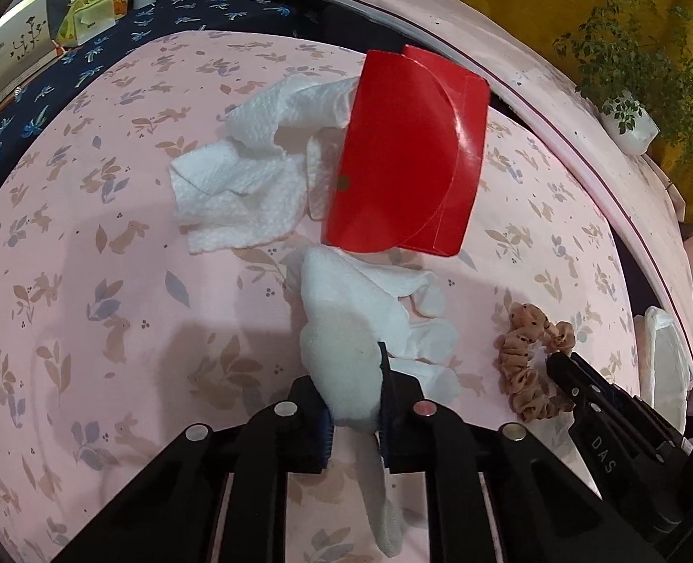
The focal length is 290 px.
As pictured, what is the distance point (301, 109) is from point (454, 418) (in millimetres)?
135

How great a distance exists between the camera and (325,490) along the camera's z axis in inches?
4.23

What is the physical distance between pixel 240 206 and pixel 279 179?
23 millimetres

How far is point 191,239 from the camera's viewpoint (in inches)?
5.32

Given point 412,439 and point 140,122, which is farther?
point 140,122

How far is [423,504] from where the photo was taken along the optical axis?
11.2 cm

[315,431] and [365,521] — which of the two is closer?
[315,431]

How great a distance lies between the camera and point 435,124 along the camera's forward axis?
0.095m

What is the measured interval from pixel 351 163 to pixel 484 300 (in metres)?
0.114

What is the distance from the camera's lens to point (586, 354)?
6.81 inches

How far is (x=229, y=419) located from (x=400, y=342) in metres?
0.085

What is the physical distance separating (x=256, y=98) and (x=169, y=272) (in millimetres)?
102

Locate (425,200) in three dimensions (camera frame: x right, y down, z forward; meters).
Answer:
(0.031, -0.032, 0.110)

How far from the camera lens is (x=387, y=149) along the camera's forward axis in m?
0.104

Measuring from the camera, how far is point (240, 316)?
0.420 feet

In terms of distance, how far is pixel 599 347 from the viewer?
0.180 metres

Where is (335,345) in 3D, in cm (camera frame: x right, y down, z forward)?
(-0.3, 1.9, 8.8)

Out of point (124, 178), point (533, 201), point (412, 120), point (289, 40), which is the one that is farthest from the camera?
point (289, 40)

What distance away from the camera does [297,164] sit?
130 millimetres

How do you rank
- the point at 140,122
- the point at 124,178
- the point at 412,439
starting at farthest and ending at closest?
1. the point at 140,122
2. the point at 124,178
3. the point at 412,439

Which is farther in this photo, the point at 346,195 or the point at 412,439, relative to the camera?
the point at 346,195

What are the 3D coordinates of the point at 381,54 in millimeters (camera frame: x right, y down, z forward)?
(13, -86, 86)
